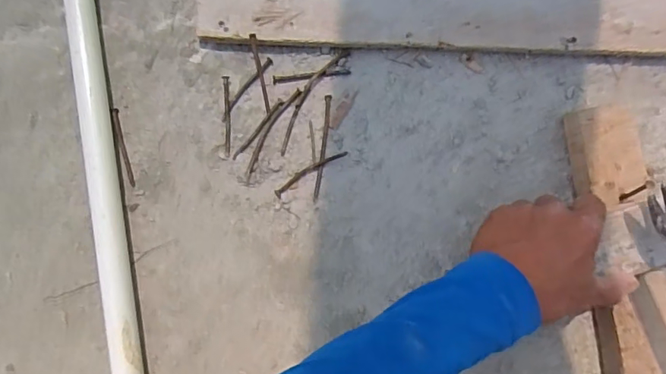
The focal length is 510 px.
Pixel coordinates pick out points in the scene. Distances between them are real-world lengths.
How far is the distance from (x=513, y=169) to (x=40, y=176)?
17.60 inches

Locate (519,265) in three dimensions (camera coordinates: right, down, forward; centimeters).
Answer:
(12.9, 5.5, 34.4)

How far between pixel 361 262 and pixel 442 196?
0.100 metres

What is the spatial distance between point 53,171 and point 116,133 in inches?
2.73

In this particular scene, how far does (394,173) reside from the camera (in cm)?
48.3

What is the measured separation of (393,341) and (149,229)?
0.283 metres

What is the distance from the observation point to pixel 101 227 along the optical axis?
453 millimetres

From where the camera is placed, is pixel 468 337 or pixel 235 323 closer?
pixel 468 337

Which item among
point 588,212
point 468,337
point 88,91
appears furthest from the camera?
point 88,91

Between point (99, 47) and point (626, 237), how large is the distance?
497mm

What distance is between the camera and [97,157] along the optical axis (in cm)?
45.9

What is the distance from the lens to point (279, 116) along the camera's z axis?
0.488 metres

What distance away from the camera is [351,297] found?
1.557 feet

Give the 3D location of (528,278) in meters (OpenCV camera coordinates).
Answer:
(0.134, 0.063, 0.340)

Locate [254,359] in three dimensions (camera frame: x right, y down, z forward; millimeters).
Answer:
(-72, 158, 466)

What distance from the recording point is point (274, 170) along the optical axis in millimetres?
482

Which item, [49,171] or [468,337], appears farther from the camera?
[49,171]

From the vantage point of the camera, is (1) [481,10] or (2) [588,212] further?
(1) [481,10]

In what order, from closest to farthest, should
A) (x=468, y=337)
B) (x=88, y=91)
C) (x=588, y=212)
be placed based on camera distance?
1. (x=468, y=337)
2. (x=588, y=212)
3. (x=88, y=91)

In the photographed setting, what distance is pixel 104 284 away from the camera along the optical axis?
1.469 ft

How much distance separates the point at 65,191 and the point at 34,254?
6.3 cm

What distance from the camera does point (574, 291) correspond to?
355 mm

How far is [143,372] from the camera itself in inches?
17.98
